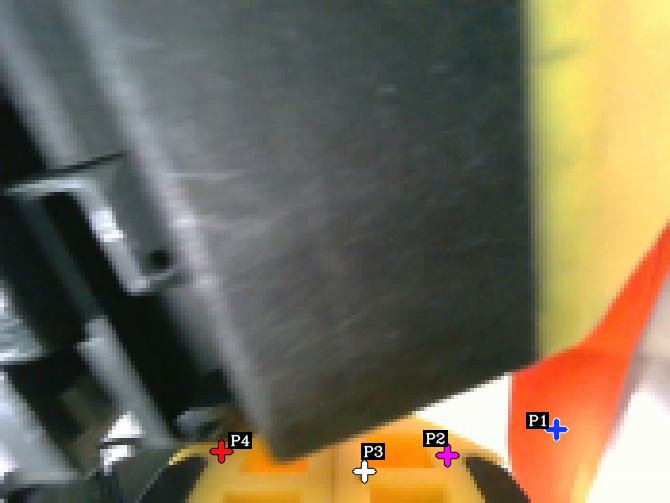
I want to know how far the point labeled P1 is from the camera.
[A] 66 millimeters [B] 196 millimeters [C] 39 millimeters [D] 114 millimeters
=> D
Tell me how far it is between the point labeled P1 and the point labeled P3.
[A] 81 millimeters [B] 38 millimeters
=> A
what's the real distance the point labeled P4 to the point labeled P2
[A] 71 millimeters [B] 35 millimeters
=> B
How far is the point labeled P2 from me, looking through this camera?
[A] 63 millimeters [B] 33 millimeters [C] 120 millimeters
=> A
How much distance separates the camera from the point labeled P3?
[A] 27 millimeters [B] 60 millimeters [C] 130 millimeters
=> B
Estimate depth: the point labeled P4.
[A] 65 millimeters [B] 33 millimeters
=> A
